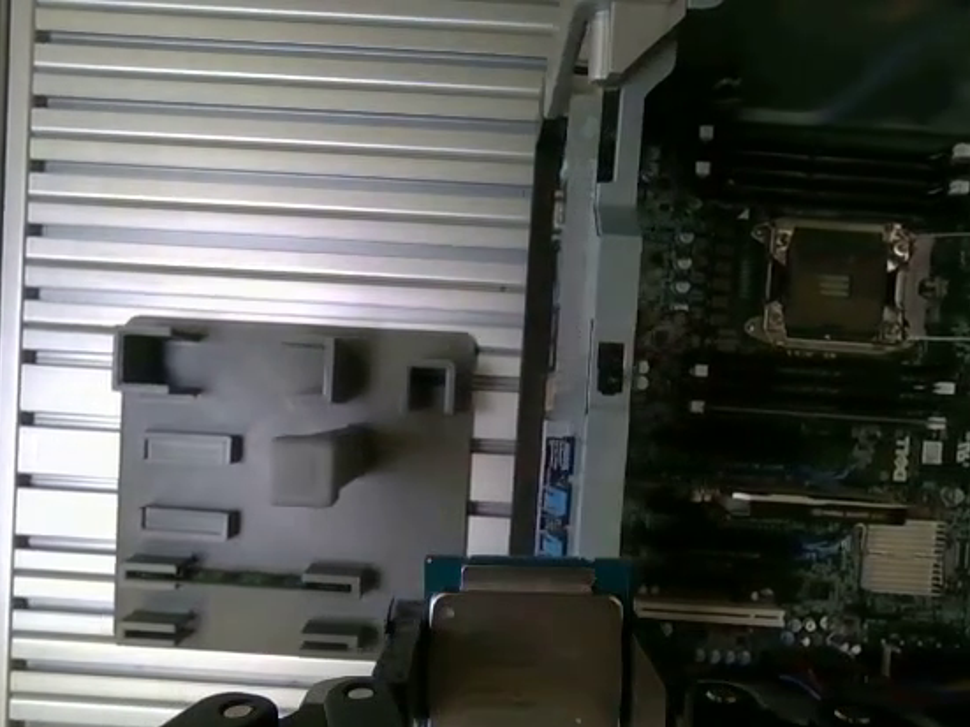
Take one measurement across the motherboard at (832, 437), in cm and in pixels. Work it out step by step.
Real span ≈ 30.7 cm
Edge pixels: (824, 649), (844, 131)
Apparent span = √((844 - 824)² + (649 - 131)²) = 518 px
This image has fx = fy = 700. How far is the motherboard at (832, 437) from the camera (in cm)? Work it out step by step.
Depth = focal length · real span / apparent span = 700 · 30.7 / 518 = 41.5 cm
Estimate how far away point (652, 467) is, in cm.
41.3
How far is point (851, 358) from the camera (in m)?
0.408
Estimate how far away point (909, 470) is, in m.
0.414
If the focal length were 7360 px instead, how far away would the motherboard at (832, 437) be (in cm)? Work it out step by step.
Depth = focal length · real span / apparent span = 7360 · 30.7 / 518 = 436.2 cm
